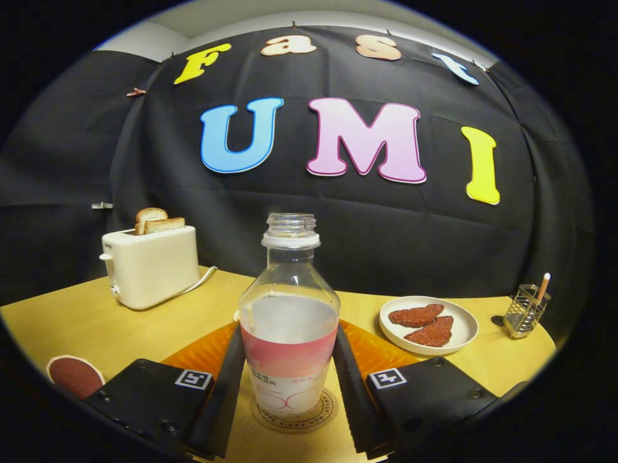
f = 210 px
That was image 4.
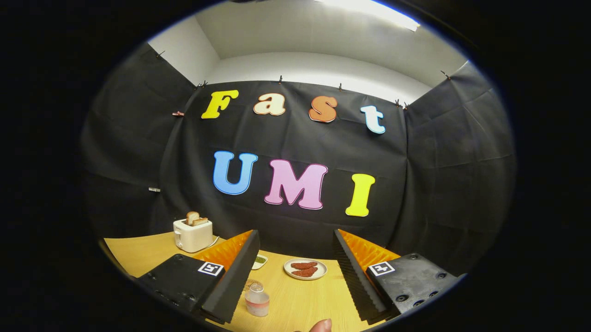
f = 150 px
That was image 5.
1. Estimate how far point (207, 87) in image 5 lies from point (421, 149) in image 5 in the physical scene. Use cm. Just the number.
206.6
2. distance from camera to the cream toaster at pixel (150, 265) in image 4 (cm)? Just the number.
32.3
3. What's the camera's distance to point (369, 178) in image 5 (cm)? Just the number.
88.7
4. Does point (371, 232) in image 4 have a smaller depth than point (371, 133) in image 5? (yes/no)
Yes.
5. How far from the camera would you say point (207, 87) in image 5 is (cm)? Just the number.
113.1
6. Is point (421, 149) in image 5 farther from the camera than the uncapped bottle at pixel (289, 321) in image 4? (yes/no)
Yes.
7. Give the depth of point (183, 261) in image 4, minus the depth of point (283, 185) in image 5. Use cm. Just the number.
-48.2
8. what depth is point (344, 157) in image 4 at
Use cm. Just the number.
56.2
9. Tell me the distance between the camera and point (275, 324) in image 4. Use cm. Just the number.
9.6
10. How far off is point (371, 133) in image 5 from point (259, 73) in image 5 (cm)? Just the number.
126.2
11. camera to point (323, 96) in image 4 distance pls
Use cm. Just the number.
54.7
